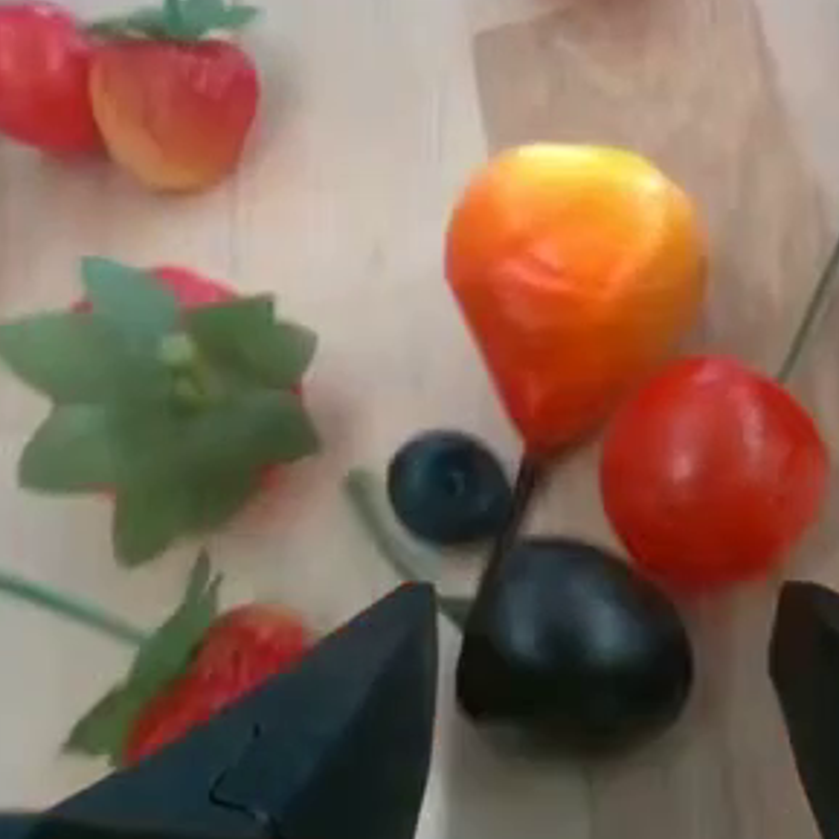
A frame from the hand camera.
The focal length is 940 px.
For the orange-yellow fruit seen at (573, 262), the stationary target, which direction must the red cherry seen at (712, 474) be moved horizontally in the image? Left.
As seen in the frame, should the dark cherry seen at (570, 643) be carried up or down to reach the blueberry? Up.
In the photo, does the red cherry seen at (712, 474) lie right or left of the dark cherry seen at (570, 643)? Right.
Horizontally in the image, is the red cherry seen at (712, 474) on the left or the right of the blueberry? Right.
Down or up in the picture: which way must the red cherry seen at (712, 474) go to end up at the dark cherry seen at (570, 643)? Down.
